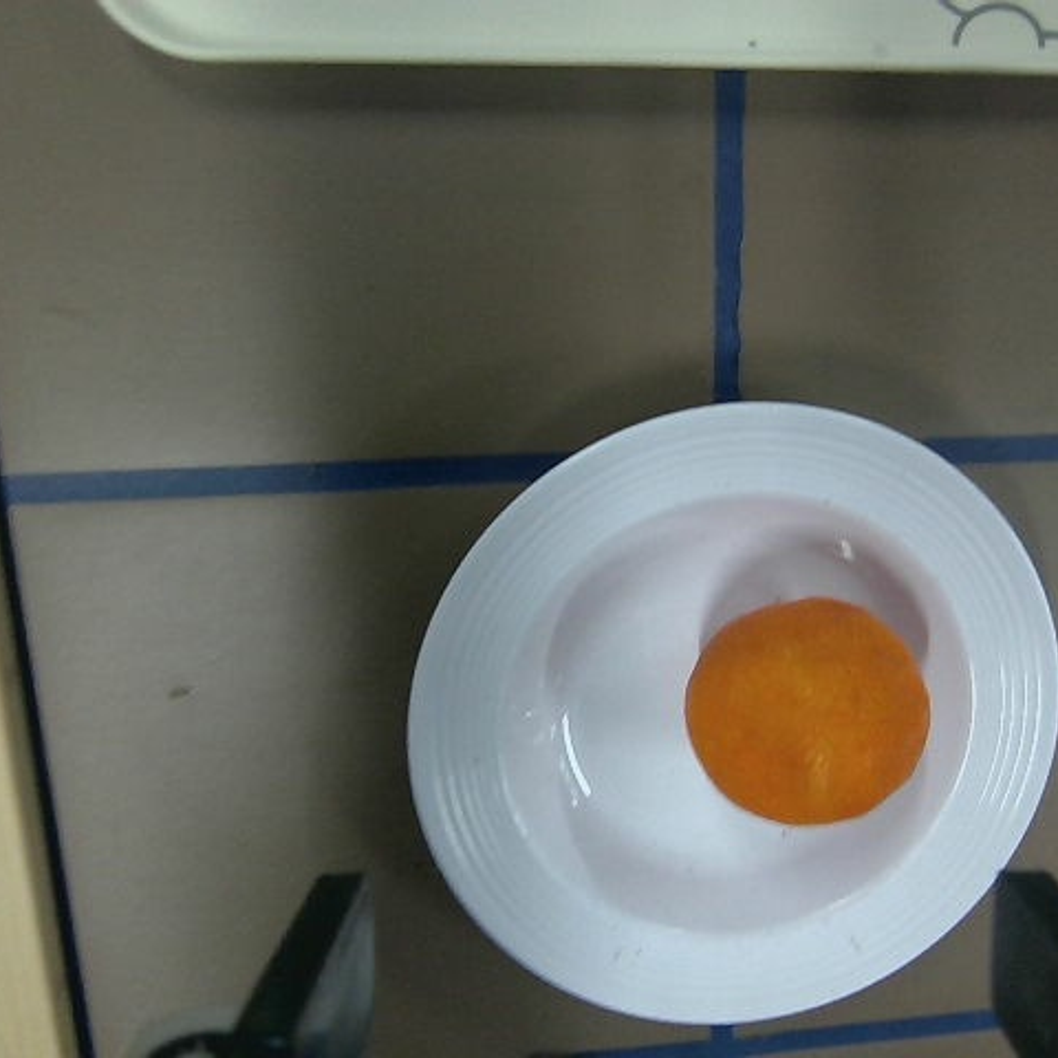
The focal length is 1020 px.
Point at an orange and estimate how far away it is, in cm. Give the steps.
Pixel: (803, 699)
Edge pixels: (688, 733), (927, 691)
Apparent span = √((927 - 688)² + (733 - 691)²) = 243 px
Physical span ≈ 7.6 cm
Distance from the camera = focal length × physical span / apparent span = 1020 × 7.6 / 243 = 31.9 cm
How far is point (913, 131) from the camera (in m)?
0.34
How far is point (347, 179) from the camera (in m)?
0.32
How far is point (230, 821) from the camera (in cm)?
35.9
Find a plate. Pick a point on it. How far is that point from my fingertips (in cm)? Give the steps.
Where the fingertips would meet: pixel (671, 898), depth ≈ 16.0 cm
Plate: pixel (583, 836), depth ≈ 36.2 cm
Forward = object depth - fingertip depth = 36.2 - 16.0 = 20.2 cm
Right of the fingertips ≈ -1.6 cm
Down from the fingertips ≈ 5.1 cm
Distance = √(forward² + right² + down²) = √(20.2² + (-1.6)² + 5.1²) = 20.9 cm
